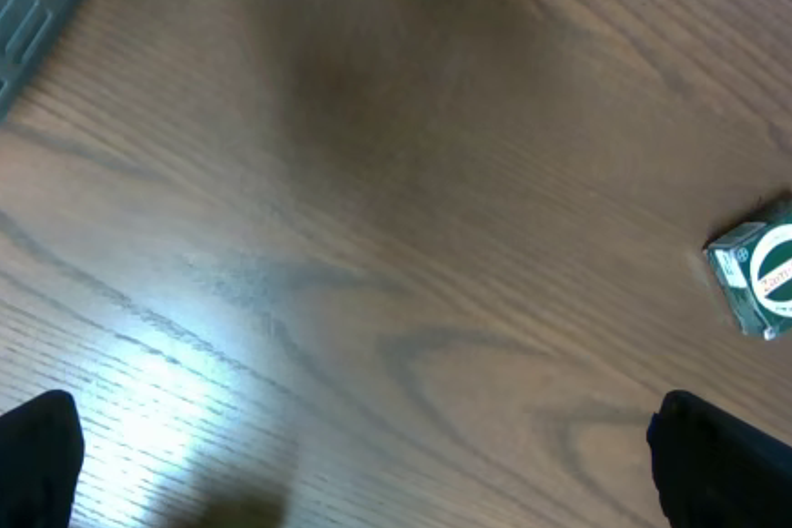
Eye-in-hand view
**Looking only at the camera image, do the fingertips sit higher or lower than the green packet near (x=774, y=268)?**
lower

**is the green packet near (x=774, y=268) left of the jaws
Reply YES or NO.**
NO

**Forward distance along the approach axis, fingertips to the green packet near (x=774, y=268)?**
around 23.2 centimetres

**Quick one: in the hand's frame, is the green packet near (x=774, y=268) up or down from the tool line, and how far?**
11.0 centimetres down

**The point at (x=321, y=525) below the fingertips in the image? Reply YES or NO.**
YES

